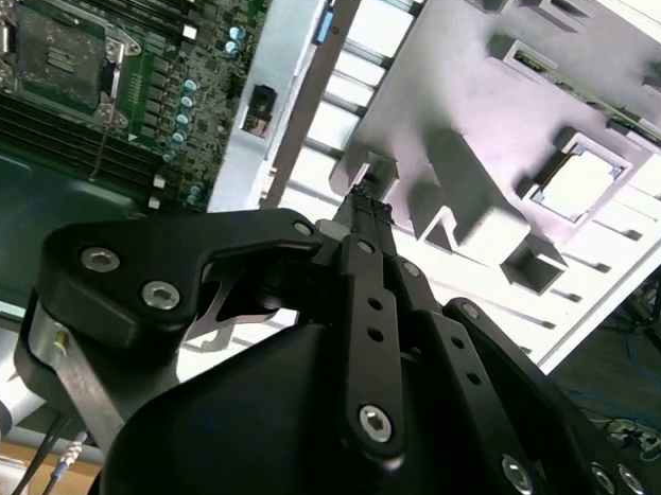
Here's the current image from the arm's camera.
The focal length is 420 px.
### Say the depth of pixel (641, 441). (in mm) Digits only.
1824

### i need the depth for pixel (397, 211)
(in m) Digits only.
0.368

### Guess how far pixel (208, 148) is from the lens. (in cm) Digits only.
32.7

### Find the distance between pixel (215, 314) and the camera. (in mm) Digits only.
102

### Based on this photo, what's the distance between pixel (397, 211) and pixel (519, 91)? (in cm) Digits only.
13.1

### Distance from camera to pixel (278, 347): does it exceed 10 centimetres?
no

